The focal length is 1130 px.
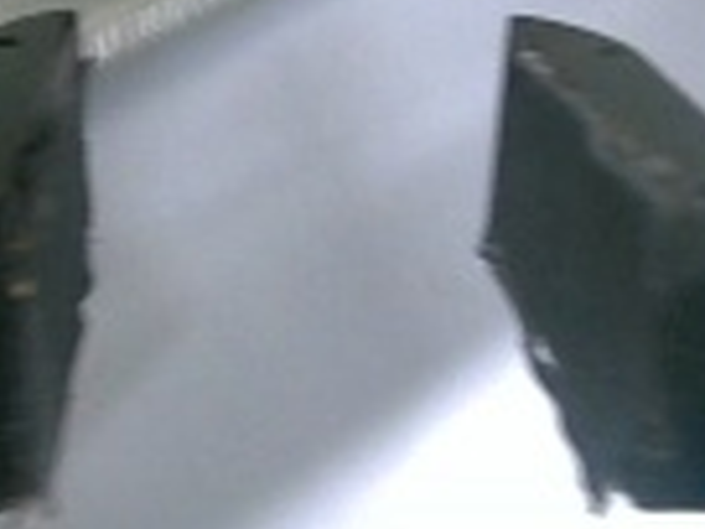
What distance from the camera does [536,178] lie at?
0.099 meters

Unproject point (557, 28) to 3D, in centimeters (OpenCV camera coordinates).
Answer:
(1.9, -2.2, 10.7)

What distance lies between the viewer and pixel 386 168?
158mm

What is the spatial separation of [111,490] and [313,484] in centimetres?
2.4

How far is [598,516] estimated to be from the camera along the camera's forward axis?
146 mm

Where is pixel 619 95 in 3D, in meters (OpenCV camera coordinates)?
(0.022, -0.014, 0.094)

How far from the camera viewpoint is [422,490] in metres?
0.142

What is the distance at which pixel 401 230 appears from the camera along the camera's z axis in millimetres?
154

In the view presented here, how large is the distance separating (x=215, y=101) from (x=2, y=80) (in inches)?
2.47

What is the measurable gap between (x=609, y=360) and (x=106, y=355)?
68 millimetres

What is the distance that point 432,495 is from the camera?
14.2 cm

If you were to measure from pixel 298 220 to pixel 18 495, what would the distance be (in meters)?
0.072

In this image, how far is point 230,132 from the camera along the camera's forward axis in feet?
0.503

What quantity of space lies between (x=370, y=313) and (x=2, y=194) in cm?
7.6

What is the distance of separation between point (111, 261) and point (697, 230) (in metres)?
0.082

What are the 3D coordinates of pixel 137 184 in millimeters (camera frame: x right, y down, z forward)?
(-29, -11, 147)

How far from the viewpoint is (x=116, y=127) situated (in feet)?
0.489

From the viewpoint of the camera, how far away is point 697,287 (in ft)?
0.269
